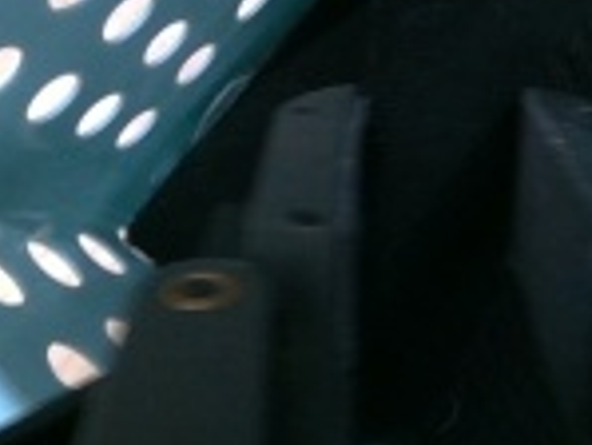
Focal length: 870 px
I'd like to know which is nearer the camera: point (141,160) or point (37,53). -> The nearer one is point (37,53).
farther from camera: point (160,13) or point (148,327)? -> Point (160,13) is more distant.
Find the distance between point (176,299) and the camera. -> The depth is 7.5 cm.
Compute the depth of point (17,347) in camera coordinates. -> Somewhere near 9.9 cm.
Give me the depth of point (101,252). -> Estimated at 14.2 cm.
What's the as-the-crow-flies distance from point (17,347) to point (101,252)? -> Straight line: 4.4 cm.
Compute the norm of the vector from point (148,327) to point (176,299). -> The distance is about 0.4 cm.
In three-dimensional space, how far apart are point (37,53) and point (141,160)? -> Roughly 4.7 cm in a straight line.
